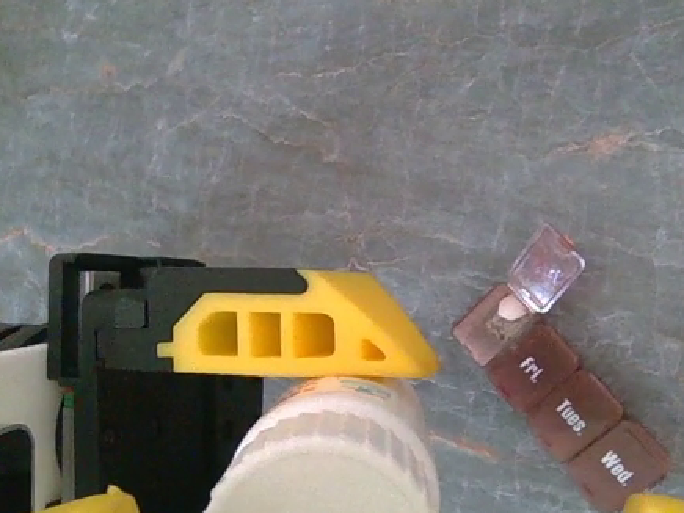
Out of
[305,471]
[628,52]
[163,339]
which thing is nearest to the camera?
[305,471]

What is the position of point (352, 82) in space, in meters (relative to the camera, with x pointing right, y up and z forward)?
(0.007, 0.105, 0.377)

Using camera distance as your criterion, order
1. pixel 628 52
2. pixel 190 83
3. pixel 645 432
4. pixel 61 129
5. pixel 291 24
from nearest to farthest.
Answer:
pixel 645 432, pixel 628 52, pixel 291 24, pixel 190 83, pixel 61 129

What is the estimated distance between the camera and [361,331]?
0.143m

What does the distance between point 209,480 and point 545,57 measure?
0.855 feet

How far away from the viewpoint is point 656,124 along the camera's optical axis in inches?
11.28

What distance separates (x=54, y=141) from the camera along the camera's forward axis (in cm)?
52.1

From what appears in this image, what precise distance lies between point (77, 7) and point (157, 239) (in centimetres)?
21.8

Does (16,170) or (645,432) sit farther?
(16,170)

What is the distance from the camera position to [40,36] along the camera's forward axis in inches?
21.38

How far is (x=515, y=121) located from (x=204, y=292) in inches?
8.95

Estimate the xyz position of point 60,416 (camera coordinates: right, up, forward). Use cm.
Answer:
(-7.7, -4.4, 16.9)

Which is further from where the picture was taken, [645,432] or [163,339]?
[645,432]

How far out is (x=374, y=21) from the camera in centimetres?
37.3

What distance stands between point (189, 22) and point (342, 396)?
0.399 meters

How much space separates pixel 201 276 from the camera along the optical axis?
15.0 centimetres

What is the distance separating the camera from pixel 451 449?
0.322 metres

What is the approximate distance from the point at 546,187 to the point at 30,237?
424 millimetres

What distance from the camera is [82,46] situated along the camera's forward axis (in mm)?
512

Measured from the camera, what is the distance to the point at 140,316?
15.1 cm

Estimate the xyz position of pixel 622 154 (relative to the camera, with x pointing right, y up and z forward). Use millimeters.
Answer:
(136, 50, 293)

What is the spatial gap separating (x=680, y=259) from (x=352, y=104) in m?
0.203

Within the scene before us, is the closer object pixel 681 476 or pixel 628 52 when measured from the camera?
pixel 681 476
